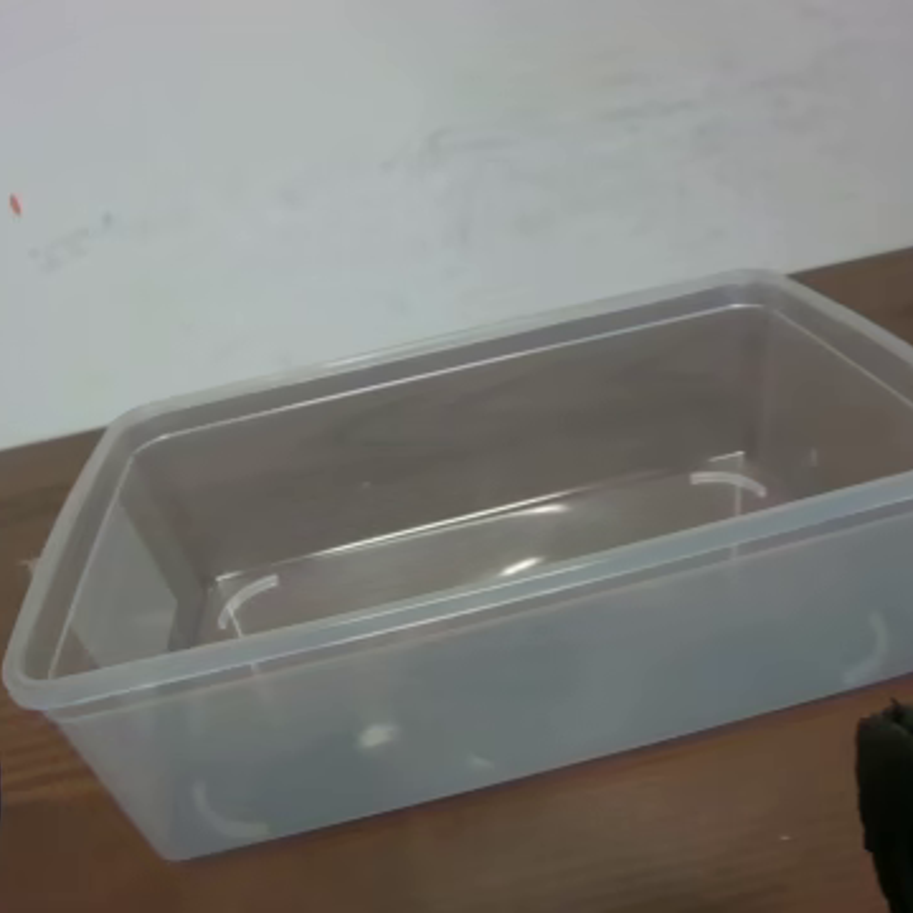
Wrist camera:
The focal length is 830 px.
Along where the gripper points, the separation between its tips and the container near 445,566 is 0.268 m.
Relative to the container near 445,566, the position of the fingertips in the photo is lower.
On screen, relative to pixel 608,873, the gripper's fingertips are higher.
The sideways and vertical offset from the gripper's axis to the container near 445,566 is 0.007 m to the left and 0.153 m down.
